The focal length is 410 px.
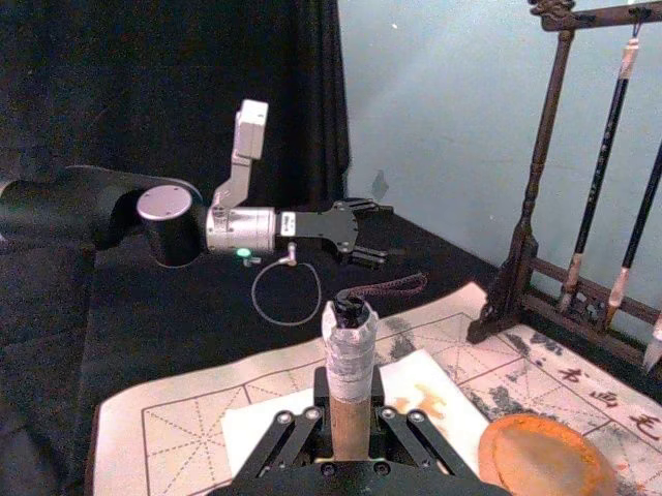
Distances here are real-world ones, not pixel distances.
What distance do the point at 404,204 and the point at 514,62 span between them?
1.213ft

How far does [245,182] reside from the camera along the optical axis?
41.9cm

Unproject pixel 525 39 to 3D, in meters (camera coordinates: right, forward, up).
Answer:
(0.263, 0.538, 0.279)

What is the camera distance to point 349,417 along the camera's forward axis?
125 mm

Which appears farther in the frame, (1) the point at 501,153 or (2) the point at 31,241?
(1) the point at 501,153

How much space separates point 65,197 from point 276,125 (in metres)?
0.64

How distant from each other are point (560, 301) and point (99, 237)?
1.644 ft

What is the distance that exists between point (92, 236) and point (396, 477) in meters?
0.46

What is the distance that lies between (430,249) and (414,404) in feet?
1.24

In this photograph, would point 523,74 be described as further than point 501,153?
No

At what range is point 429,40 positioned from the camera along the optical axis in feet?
2.29

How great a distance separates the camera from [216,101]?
91.5 centimetres

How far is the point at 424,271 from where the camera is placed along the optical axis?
65.9 centimetres

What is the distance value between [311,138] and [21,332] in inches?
30.39

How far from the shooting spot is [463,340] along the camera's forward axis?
492mm

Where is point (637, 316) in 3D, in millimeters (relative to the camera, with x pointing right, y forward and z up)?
(274, 357, -61)

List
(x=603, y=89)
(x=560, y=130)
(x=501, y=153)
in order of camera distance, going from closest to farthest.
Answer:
(x=603, y=89)
(x=560, y=130)
(x=501, y=153)

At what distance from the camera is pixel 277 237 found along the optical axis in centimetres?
47.1

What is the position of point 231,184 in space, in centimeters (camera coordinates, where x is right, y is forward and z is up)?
(-10.1, 42.3, 6.7)

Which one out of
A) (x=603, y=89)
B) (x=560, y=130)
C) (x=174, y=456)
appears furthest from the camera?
(x=560, y=130)

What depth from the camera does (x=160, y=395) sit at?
42.2cm

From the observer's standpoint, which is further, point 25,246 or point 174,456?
point 25,246

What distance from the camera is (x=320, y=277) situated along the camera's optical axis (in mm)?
652
